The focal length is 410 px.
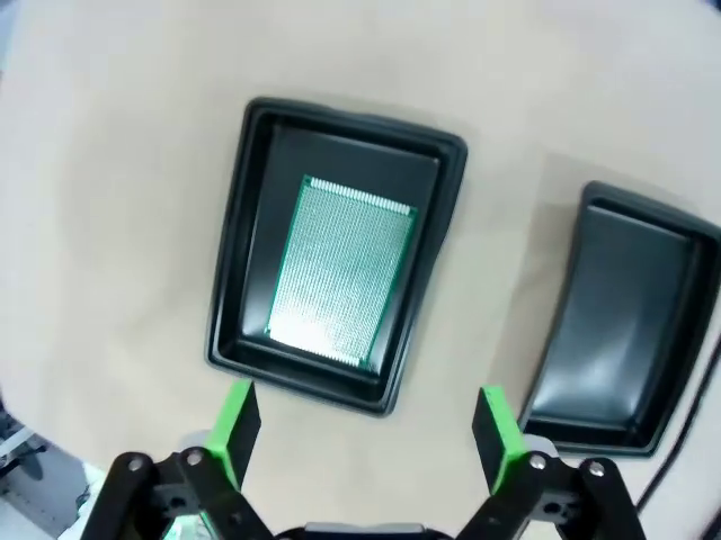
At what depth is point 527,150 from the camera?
24.1 cm

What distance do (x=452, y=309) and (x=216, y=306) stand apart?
0.531ft

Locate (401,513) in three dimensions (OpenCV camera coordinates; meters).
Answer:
(0.038, 0.208, 0.318)

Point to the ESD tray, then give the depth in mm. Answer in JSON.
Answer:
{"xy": [231, 241], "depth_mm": 254}

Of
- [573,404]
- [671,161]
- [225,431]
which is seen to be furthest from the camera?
[573,404]

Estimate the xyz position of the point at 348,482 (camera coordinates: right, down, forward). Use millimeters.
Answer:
(-9, 173, 316)

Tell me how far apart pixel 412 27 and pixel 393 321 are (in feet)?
0.67

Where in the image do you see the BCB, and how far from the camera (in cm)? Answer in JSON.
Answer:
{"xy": [339, 273], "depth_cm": 27.7}

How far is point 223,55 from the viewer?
0.26 m

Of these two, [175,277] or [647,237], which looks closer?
[647,237]

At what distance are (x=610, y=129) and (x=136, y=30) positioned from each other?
1.246 ft

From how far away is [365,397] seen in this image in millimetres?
270

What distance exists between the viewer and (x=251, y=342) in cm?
29.7

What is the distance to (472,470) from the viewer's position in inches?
11.74

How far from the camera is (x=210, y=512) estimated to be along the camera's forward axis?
76mm

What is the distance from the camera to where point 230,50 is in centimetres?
25.4

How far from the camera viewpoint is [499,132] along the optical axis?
0.24 m

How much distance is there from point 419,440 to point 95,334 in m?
0.31
